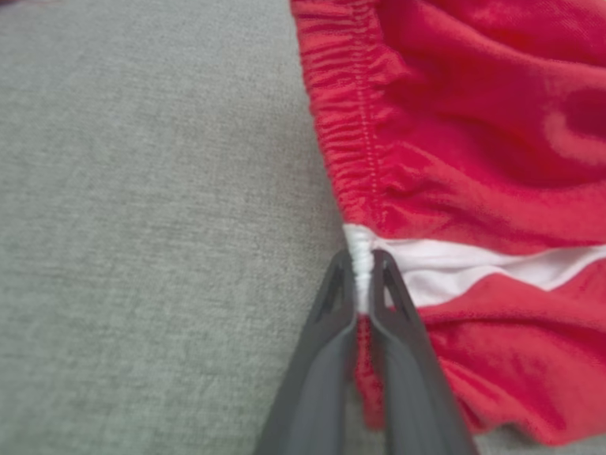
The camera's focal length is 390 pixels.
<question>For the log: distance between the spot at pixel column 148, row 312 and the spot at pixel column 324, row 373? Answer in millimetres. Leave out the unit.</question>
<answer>49</answer>
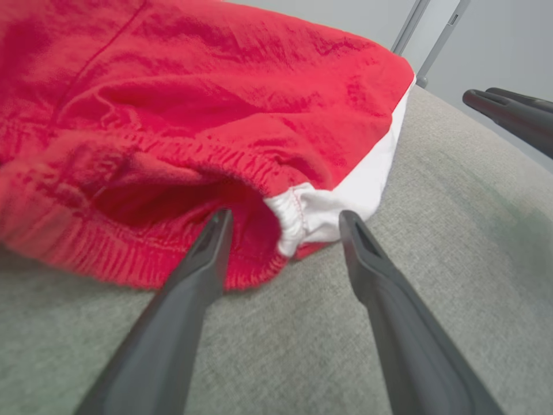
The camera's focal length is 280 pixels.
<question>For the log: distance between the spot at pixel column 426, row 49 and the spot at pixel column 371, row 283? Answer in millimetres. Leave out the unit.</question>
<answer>1188</answer>
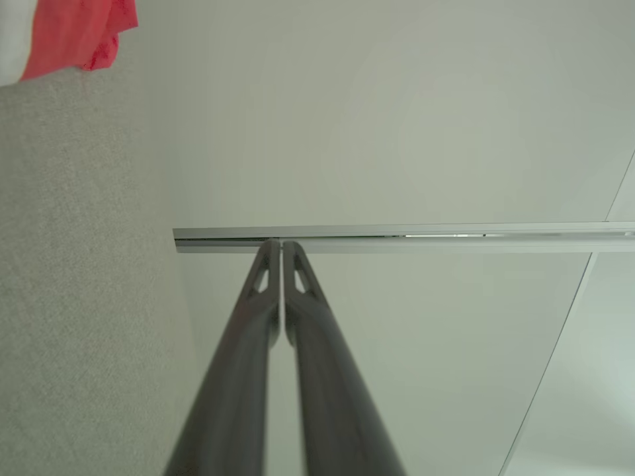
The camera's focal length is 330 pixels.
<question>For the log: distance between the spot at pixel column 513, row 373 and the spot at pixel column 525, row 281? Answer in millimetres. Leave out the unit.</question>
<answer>271</answer>
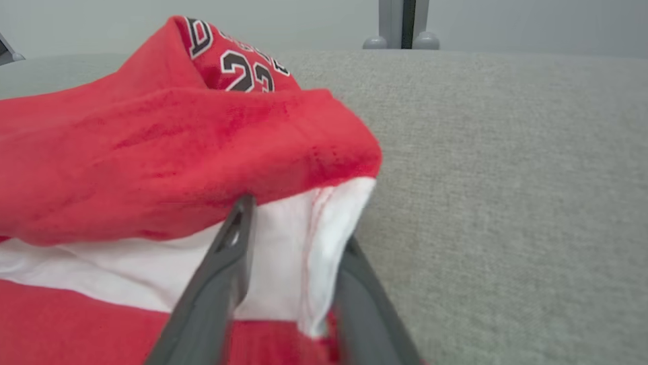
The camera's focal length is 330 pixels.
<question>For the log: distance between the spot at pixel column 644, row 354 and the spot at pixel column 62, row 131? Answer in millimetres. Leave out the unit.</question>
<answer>195</answer>
